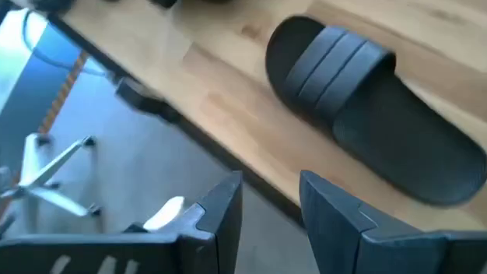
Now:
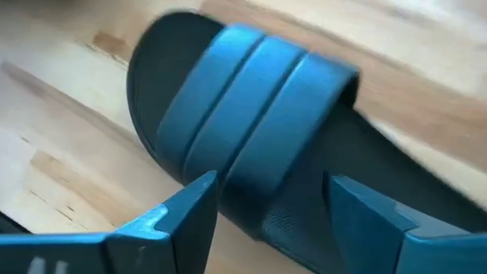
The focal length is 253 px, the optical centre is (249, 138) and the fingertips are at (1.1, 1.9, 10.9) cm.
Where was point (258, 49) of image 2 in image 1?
[340, 41]
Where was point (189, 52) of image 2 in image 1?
[303, 41]
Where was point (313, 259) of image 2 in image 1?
[361, 151]
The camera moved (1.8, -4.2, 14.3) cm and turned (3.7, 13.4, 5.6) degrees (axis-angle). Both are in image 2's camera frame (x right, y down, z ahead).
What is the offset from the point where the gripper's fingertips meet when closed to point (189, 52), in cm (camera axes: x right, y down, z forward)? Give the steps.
Match in image 1: (303, 41)
Lens distortion: small
With the camera's turn undone = (303, 41) rotated by (-3.7, -13.4, -5.6) degrees = (234, 59)
Disparity in x = 234 − 189 = 45 px
Pixels from centre = 234 − 249 = -15 px
Depth = (focal length × move right − pixels from centre × move ahead) / disparity = (253 × 1.8 − (-15) × 14.3) / 45 = (455.4 − (-214.5)) / 45 = 669.9 / 45 = 14.9 cm
Right of the camera = (x − centre x) × depth / focal length = (189 − 249) × 14.9 / 253 = -3.5 cm
Down from the camera = (y − centre y) × depth / focal length = (52 − 138) × 14.9 / 253 = -5.1 cm
Offset = (right, down, depth) − fingertips = (-3.5, -5.1, 14.9) − (1.1, 1.9, 10.9) = (-4.6, -7.0, 4.0) cm
Between the fingers? no
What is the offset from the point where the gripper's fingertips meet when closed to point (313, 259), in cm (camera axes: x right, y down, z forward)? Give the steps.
Match in image 1: (361, 151)
Lens distortion: small
With the camera's turn undone = (361, 151) rotated by (-3.7, -13.4, -5.6) degrees = (298, 158)
Disparity in y = 158 − 259 = -101 px
Pixels from centre = 158 − 138 = 20 px
Depth = (focal length × move down − pixels from centre × move ahead) / disparity = (253 × (-4.2) − 20 × 14.3) / (-101) = (-1062.6 − 286) / (-101) = -1348.6 / (-101) = 13.4 cm
Right of the camera = (x − centre x) × depth / focal length = (313 − 249) × 13.4 / 253 = 3.4 cm
Down from the camera = (y − centre y) × depth / focal length = (259 − 138) × 13.4 / 253 = 6.4 cm
Offset = (right, down, depth) − fingertips = (3.4, 6.4, 13.4) − (1.1, 1.9, 10.9) = (2.3, 4.5, 2.5) cm
Between the fingers? no
